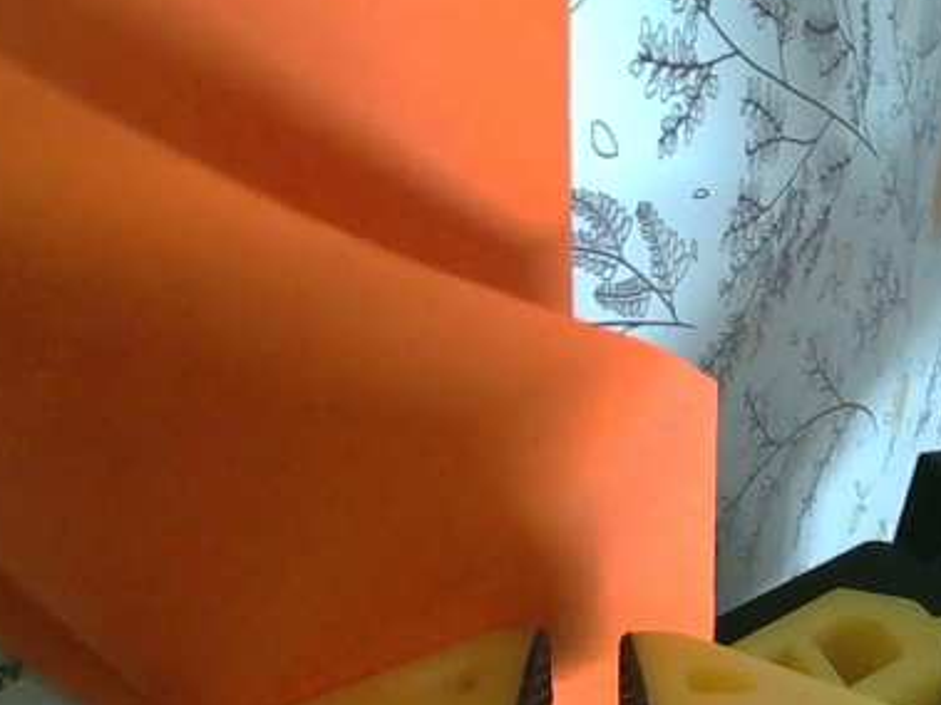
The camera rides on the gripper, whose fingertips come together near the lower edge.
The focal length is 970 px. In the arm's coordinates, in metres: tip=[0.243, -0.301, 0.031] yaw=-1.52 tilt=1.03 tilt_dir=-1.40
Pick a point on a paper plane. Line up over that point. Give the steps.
Paper plane: pixel (160, 219)
Going straight down, the gripper lands at: (532, 652)
Offset right in the picture ≈ -0.028 m
Offset up in the picture ≈ 0.049 m
Picture right, in the arm's axes = (cos(yaw), sin(yaw)) = (cos(-1.52), sin(-1.52)) = (0.051, -0.999)
Picture up, in the arm's axes = (-sin(yaw), cos(yaw)) = (0.999, 0.051)
Move = offset right · picture right + offset up · picture up = -0.028 · (0.051, -0.999) + 0.049 · (0.999, 0.051) = (0.048, 0.030) m
New position = tip + move = (0.243, -0.301) + (0.048, 0.030) = (0.291, -0.271) m
Distance to move = √(0.048² + 0.030²) = 0.057 m
Lined up before moving (within 0.02 m)? 0.057 ≥ 0.02, so no
